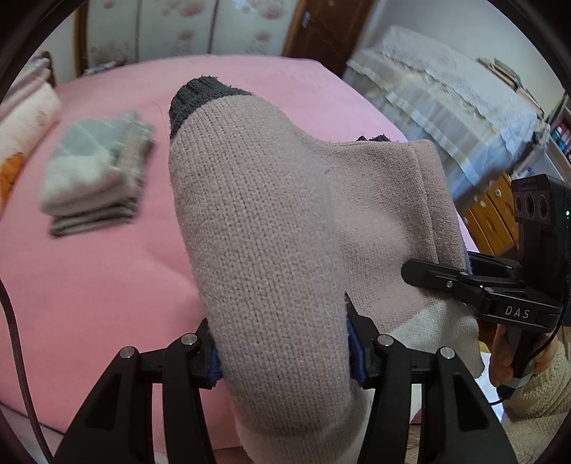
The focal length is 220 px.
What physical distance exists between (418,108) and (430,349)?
4.914 ft

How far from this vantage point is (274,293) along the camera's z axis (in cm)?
7.1

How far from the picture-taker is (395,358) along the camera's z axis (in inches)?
2.40

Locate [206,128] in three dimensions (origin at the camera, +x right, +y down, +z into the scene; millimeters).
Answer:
(-32, -47, 78)

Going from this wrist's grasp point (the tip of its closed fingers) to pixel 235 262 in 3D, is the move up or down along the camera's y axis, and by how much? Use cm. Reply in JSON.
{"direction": "up", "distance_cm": 2.8}

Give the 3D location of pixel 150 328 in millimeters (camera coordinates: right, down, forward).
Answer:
(-205, 133, 274)

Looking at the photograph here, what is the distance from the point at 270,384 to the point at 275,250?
0.160 ft

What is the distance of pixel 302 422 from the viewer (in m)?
0.065

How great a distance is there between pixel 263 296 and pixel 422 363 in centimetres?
6.5

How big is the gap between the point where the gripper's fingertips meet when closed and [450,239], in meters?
0.146

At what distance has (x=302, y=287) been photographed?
73 millimetres

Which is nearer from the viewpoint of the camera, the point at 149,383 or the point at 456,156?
the point at 149,383

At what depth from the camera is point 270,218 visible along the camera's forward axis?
0.243ft

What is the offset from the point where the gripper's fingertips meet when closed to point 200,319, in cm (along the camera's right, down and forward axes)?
(-12.7, 8.4, 17.4)

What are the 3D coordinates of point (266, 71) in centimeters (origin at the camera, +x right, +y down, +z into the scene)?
(-9.4, -88.8, 89.1)

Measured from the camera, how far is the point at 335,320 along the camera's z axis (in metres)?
0.076

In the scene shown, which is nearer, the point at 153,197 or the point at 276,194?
the point at 276,194

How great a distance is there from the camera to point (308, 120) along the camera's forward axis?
2.128 ft

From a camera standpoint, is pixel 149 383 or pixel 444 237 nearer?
pixel 149 383

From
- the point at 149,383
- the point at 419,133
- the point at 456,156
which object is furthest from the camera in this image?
the point at 419,133

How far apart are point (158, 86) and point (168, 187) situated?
70.2 cm

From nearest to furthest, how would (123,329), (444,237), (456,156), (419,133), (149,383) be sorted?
(149,383) → (444,237) → (123,329) → (456,156) → (419,133)

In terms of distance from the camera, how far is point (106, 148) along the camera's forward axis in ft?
1.009

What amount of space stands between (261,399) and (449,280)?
5.31 inches

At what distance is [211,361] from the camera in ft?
0.228

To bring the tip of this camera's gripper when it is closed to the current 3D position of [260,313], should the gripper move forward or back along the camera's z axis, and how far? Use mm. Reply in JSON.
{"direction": "back", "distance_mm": 61}

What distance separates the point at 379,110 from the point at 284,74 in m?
0.811
